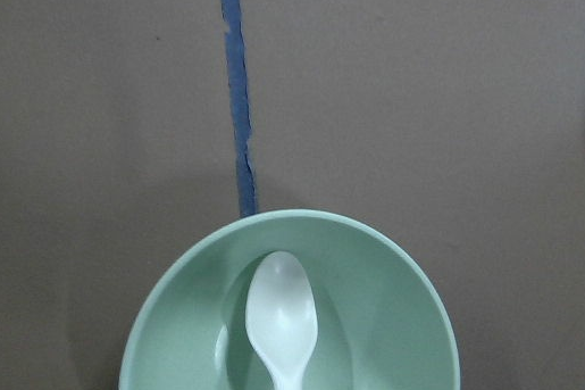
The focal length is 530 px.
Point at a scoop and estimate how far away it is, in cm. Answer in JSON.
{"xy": [282, 329], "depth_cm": 23.8}
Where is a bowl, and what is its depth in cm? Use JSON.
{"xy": [383, 372], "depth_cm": 24.6}
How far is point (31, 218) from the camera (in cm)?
24.3
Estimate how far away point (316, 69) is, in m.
0.275
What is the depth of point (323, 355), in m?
0.255
